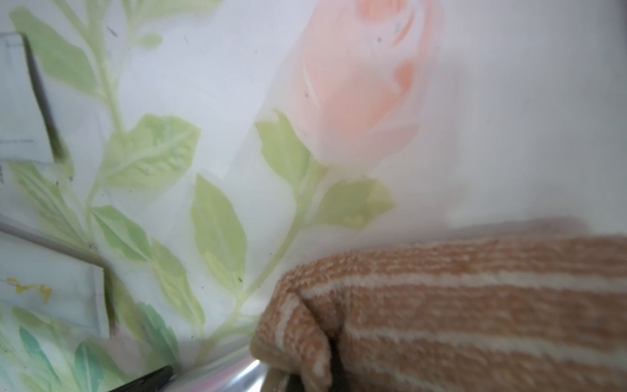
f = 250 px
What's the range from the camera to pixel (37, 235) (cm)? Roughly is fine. 15 cm from the camera.
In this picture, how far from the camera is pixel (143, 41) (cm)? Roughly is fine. It's roughly 9 cm from the lens.
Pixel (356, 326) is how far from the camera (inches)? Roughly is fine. Approximately 3 in.
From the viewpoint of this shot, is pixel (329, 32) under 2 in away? No
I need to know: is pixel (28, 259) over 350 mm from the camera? No
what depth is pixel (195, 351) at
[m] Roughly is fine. Close to 0.13 m.
